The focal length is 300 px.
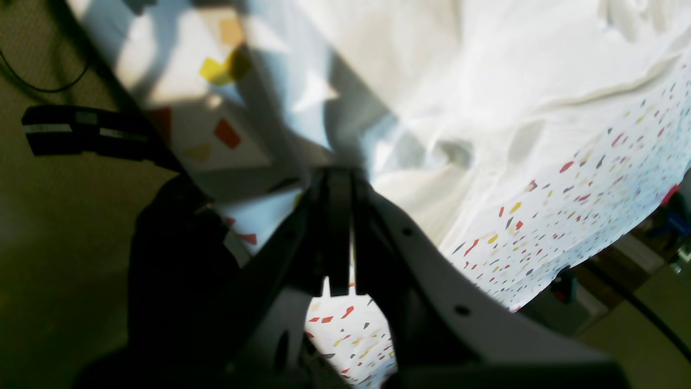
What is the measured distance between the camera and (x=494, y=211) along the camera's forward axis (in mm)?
231

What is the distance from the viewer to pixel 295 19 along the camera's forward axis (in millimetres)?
79

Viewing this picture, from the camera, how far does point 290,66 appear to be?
84 mm

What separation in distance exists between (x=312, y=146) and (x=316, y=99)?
0.02 metres

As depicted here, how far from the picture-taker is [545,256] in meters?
0.41

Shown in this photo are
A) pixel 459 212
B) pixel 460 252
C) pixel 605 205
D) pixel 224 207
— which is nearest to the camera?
pixel 224 207

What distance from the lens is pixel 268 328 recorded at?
0.199 feet

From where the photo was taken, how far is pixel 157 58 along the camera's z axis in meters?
0.07

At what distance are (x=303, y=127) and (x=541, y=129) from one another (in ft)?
0.50

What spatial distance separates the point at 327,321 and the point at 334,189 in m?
0.15

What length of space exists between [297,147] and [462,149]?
3.39 inches

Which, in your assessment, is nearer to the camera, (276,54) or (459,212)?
(276,54)

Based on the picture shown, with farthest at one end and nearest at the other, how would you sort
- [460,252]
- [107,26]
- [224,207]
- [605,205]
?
[605,205] → [460,252] → [224,207] → [107,26]

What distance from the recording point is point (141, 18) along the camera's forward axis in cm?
6.3

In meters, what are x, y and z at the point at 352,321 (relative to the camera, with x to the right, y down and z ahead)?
(0.004, 0.101, 0.235)

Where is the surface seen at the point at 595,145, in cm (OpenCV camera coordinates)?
(20.1, -4.0, 23.8)

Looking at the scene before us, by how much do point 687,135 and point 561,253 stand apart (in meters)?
0.23

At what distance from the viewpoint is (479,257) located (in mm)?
281

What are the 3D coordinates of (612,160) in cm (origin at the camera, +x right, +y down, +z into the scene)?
(26.1, -3.4, 28.7)

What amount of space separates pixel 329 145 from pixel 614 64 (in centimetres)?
18.3

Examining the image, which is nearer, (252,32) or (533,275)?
(252,32)

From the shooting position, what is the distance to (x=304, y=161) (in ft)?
0.33

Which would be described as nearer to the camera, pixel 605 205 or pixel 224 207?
pixel 224 207
